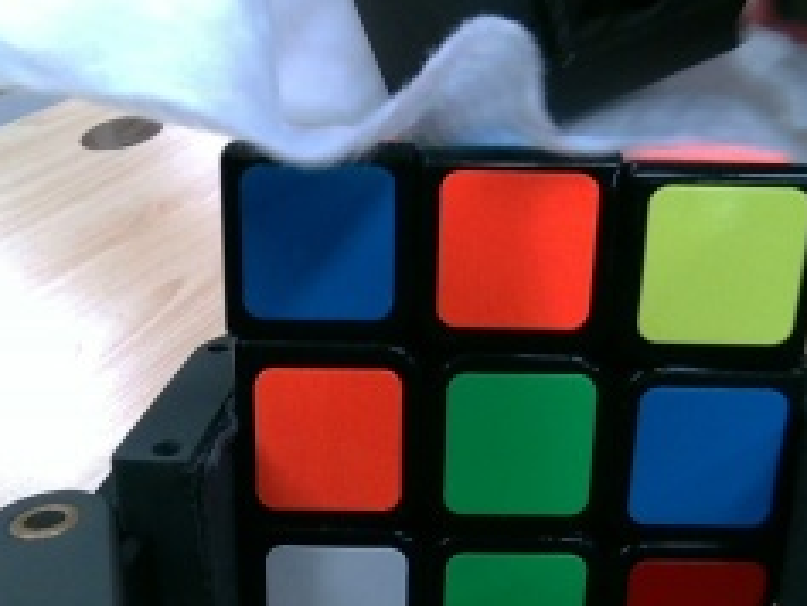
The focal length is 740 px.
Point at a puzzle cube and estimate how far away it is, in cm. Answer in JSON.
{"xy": [519, 420], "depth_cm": 8.1}
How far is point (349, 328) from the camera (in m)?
0.081
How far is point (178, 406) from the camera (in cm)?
8.3
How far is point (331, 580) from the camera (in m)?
0.085
